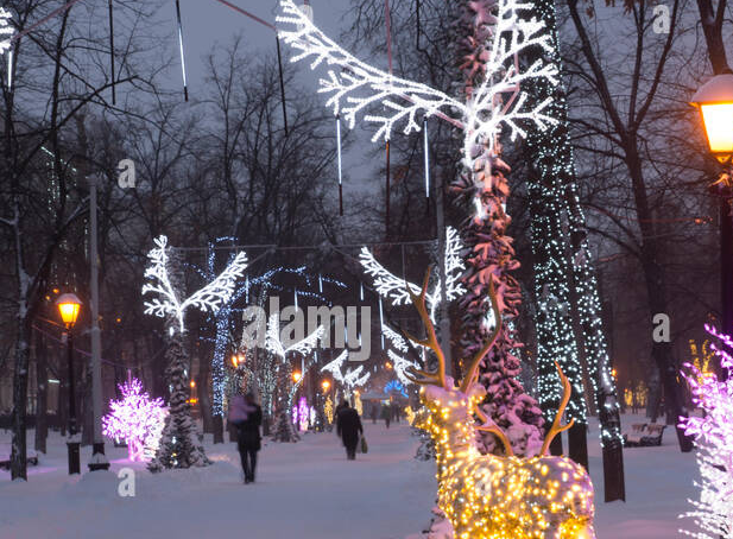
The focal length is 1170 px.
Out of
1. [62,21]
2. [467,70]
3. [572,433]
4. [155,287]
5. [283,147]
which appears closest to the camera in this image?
[467,70]

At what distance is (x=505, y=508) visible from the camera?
369 inches

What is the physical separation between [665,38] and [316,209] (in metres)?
29.9

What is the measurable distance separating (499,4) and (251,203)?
37.1 metres

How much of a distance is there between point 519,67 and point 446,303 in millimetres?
11800

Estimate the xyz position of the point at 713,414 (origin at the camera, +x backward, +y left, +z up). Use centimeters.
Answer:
(-1148, -336, -142)

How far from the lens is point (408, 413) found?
11787 mm

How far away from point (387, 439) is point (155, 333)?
1357cm

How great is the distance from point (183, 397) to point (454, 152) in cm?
1367

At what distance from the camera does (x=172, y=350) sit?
1282 inches

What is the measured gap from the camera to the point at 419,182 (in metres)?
28.9

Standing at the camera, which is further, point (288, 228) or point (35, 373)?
point (35, 373)

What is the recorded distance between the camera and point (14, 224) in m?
27.9

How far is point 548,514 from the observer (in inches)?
357

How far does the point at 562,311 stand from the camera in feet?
61.3

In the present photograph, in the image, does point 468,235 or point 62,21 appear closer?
point 468,235

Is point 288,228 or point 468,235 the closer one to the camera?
point 468,235

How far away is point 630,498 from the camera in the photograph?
67.6ft

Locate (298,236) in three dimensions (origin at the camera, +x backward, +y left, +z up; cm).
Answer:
(-5737, 331, 155)

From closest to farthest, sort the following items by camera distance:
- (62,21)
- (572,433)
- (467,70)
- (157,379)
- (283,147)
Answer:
1. (467,70)
2. (572,433)
3. (62,21)
4. (283,147)
5. (157,379)

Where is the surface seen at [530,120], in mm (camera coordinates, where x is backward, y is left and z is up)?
(-17726, -2398, 2167)

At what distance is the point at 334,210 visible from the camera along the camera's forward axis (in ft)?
183

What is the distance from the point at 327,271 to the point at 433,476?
2833 cm
